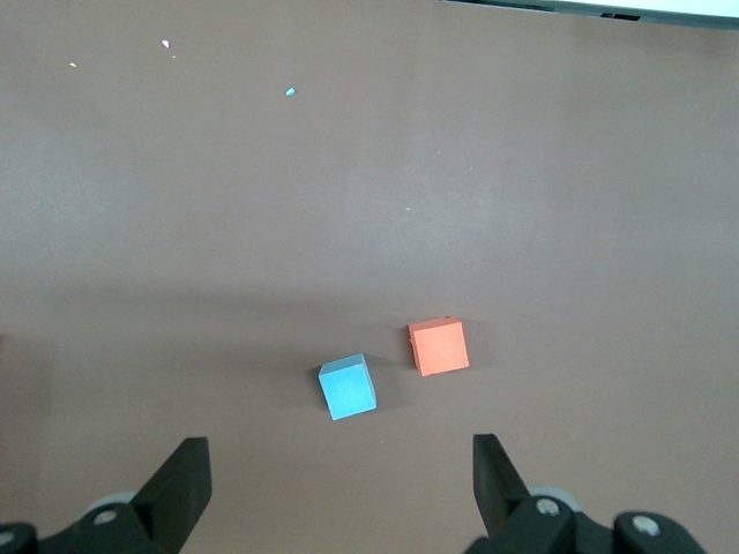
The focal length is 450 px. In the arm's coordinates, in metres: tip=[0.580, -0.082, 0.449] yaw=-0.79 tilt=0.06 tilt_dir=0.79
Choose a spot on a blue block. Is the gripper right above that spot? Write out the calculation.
Blue block: at (344, 380)
Going straight down, the gripper lands at: (361, 305)
Error right in the image ≈ -0.022 m
Error up in the image ≈ -0.089 m
Image right, in the arm's axes = (cos(yaw), sin(yaw)) = (cos(-0.79), sin(-0.79)) = (0.704, -0.710)
Image up, in the arm's axes = (-sin(yaw), cos(yaw)) = (0.710, 0.704)
Move = error right × image right + error up × image up = -0.022 × (0.704, -0.710) + (-0.089) × (0.710, 0.704) = (-0.079, -0.047) m
Goal = tip + move = (0.580, -0.082) + (-0.079, -0.047) = (0.501, -0.129) m
Distance to move = √((-0.079)² + (-0.047)²) = 0.092 m
Lined up (within 0.02 m)? 0.092 ≥ 0.02, so no
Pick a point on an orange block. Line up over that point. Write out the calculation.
Orange block: at (437, 339)
Going straight down, the gripper lands at: (361, 305)
Error right in the image ≈ 0.094 m
Error up in the image ≈ -0.040 m
Image right, in the arm's axes = (cos(yaw), sin(yaw)) = (cos(-0.79), sin(-0.79)) = (0.704, -0.710)
Image up, in the arm's axes = (-sin(yaw), cos(yaw)) = (0.710, 0.704)
Move = error right × image right + error up × image up = 0.094 × (0.704, -0.710) + (-0.040) × (0.710, 0.704) = (0.038, -0.095) m
Goal = tip + move = (0.580, -0.082) + (0.038, -0.095) = (0.618, -0.177) m
Distance to move = √(0.038² + (-0.095)²) = 0.102 m
Lined up to begin with (within 0.02 m)? 0.102 ≥ 0.02, so no
